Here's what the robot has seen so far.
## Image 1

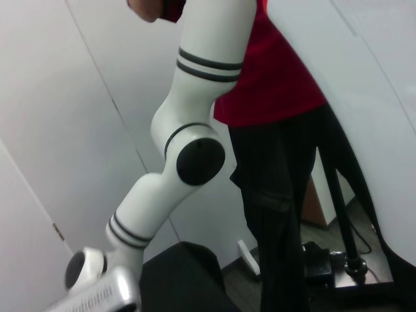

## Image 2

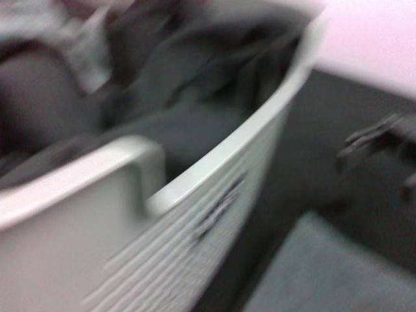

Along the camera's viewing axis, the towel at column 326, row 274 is 14.3in out.
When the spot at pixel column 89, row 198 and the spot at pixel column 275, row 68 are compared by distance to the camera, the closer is the spot at pixel column 89, row 198.
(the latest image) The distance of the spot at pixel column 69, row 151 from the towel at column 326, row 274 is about 11.7in.
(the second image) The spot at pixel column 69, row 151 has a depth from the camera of 5.3in.
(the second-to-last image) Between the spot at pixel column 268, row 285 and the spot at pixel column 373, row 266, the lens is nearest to the spot at pixel column 268, row 285.
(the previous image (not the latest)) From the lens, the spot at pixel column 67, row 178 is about 50.5in away.
